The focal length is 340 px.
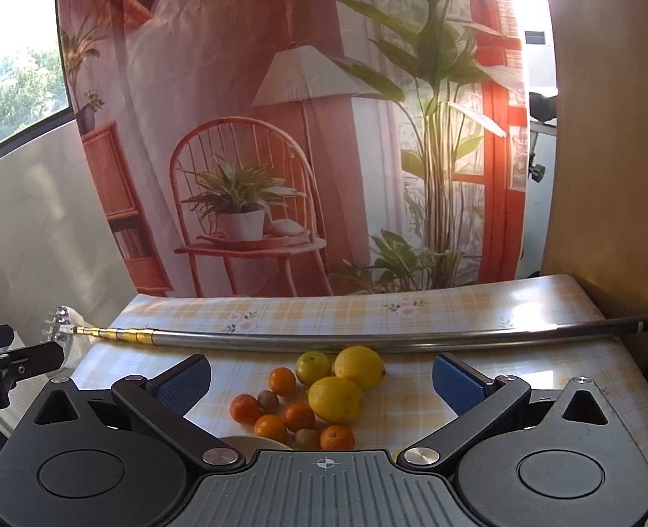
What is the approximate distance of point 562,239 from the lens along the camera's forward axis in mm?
559

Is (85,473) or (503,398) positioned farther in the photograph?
(503,398)

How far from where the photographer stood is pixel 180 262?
101.4 cm

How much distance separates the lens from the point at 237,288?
1.019 meters

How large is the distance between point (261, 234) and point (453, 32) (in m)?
0.686

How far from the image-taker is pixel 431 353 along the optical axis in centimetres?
44.5

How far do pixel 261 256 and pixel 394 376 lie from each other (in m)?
0.605

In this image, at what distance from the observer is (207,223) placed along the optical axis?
36.30 inches

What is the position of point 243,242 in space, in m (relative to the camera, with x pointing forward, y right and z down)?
(0.930, -0.222, -0.059)

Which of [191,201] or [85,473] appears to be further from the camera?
[191,201]

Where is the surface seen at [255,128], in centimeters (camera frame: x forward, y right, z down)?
(75.4, -16.1, -31.9)

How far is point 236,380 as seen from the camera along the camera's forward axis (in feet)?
1.492

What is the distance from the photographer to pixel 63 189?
3.429 ft

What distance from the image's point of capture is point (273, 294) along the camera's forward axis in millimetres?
1000

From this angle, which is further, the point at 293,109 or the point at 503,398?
the point at 293,109

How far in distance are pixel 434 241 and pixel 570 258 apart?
0.338m

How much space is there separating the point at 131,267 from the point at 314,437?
100.0cm

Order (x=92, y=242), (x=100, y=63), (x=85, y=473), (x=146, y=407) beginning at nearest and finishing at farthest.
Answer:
(x=85, y=473)
(x=146, y=407)
(x=100, y=63)
(x=92, y=242)

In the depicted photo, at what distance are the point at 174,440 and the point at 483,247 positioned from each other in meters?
0.831

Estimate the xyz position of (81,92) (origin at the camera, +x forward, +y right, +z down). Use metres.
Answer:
(0.765, -0.745, -0.537)

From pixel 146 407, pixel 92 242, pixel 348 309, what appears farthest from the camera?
pixel 92 242

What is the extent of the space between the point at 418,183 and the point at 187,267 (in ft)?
2.385

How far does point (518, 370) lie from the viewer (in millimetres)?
383
